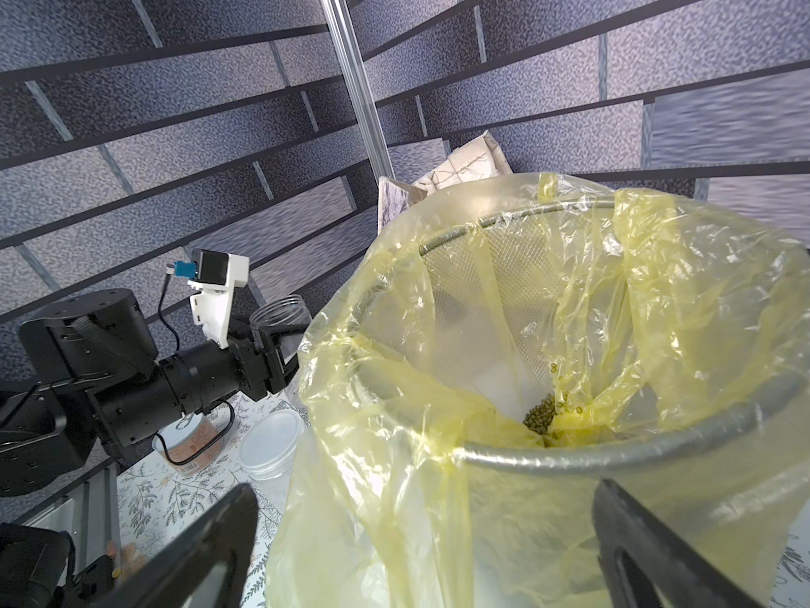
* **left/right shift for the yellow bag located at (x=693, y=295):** 16.7cm right
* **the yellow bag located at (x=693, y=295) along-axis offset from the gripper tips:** 13.0cm
